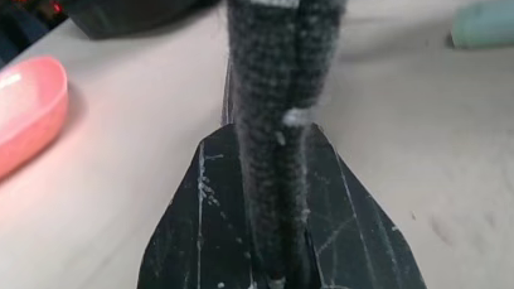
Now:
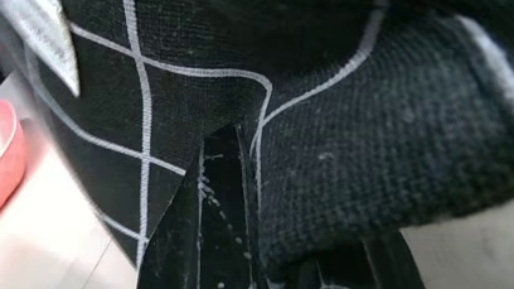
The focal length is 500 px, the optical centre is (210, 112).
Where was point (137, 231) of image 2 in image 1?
hidden
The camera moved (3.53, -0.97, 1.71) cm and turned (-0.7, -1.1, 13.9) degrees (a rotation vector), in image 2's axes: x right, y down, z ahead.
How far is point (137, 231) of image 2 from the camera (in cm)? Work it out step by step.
Match in image 1: hidden, so can't triangulate
Depth by eye ≈ 15.4 cm
